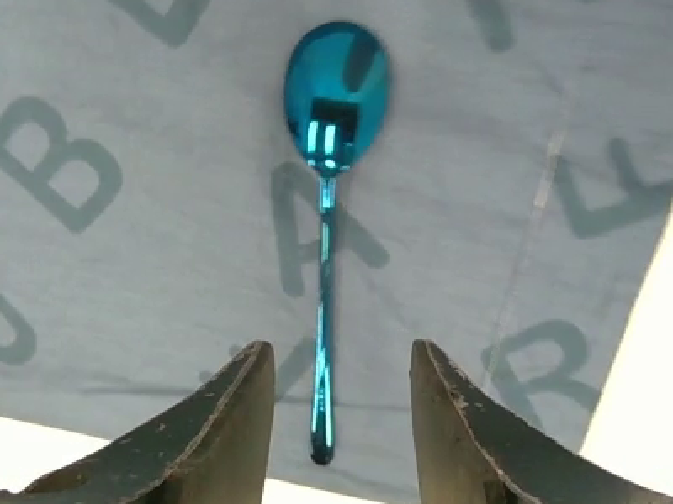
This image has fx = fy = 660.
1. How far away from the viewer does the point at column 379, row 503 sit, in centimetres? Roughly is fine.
33 centimetres.
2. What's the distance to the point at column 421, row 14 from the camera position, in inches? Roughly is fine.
9 inches.
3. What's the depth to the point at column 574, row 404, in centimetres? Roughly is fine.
29 centimetres.
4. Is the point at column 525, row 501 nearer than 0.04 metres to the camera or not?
No.
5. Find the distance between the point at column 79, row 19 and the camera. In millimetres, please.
258 millimetres.
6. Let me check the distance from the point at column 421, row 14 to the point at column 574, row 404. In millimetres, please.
182 millimetres.
